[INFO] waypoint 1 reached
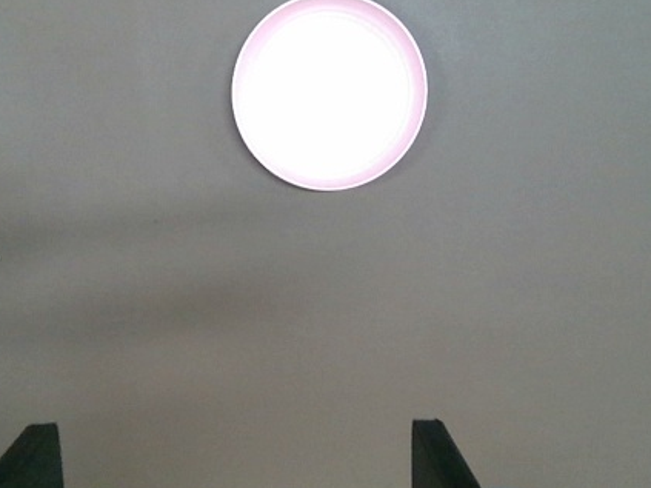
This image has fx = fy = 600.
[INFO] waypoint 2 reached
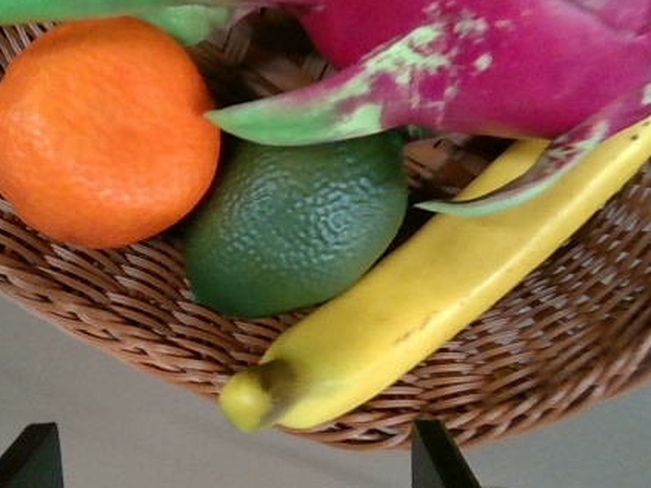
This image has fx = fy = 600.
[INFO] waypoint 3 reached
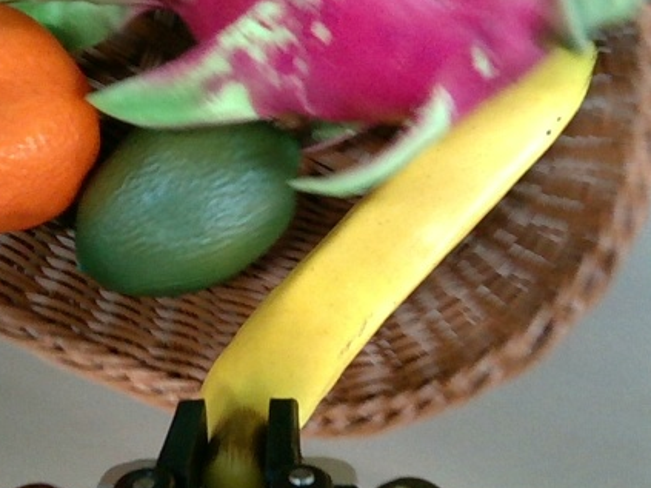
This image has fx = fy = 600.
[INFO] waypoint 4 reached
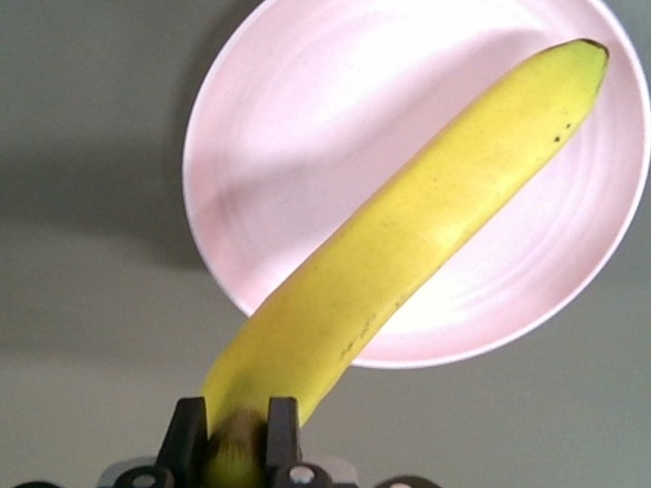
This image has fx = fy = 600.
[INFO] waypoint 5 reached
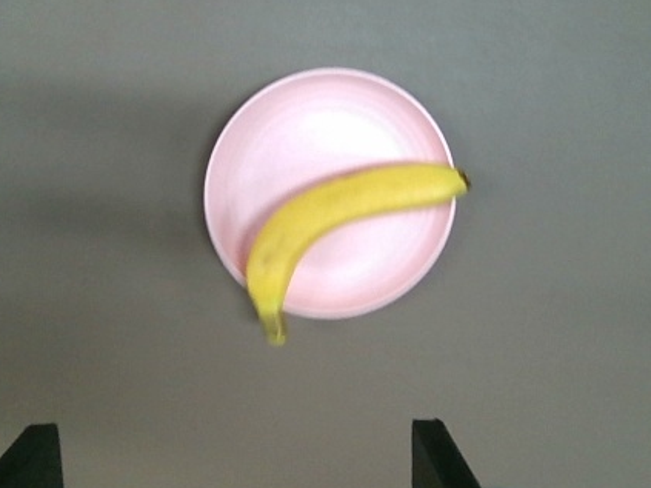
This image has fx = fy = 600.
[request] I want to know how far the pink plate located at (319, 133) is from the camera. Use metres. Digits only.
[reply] 0.463
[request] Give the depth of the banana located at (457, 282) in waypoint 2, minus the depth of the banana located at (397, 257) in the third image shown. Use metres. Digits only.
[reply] 0.030
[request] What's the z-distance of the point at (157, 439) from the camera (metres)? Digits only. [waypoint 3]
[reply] 0.293
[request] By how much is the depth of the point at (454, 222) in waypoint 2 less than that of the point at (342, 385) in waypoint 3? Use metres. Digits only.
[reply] 0.033
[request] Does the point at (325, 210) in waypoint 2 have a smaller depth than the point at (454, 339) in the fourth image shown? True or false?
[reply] true
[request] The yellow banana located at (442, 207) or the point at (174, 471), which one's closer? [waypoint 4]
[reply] point at (174, 471)
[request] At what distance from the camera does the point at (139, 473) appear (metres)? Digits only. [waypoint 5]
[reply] 0.535
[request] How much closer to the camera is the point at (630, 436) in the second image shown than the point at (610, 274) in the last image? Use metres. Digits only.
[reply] 0.204
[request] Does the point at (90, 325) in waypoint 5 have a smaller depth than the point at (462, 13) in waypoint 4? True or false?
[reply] false
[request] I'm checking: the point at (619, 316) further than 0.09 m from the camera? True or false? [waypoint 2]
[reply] true
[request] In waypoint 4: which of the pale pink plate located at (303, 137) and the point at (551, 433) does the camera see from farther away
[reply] point at (551, 433)
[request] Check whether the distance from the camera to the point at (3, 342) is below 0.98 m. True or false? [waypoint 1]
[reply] true
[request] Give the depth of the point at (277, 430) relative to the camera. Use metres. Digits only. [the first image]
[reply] 0.682
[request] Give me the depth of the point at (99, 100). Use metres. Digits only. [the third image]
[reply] 0.178
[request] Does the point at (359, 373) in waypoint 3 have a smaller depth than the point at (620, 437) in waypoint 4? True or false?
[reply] true
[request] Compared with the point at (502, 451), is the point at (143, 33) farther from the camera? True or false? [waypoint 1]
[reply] false
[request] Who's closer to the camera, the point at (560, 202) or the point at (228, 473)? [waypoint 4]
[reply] point at (228, 473)
